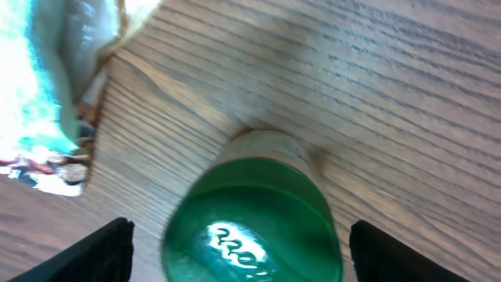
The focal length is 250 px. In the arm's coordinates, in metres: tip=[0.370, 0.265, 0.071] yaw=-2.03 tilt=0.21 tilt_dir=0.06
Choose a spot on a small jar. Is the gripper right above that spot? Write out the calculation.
Small jar: pixel (250, 227)
Spot straight below the gripper: (247, 232)
Offset right in the image ~ 0.002 m
Offset up in the image ~ 0.011 m
Image right, in the arm's axes = (cos(yaw), sin(yaw)) = (cos(-2.03), sin(-2.03)) = (-0.443, -0.896)
Image up, in the arm's axes = (-sin(yaw), cos(yaw)) = (0.896, -0.443)
Move = offset right * image right + offset up * image up = 0.002 * (-0.443, -0.896) + 0.011 * (0.896, -0.443) = (0.009, -0.007) m
Target = tip + move = (0.370, 0.265) + (0.009, -0.007) = (0.379, 0.258) m
Distance to move = sqrt(0.009**2 + (-0.007)**2) = 0.011 m
Lined up (within 0.02 m)? 0.011 < 0.02, so yes
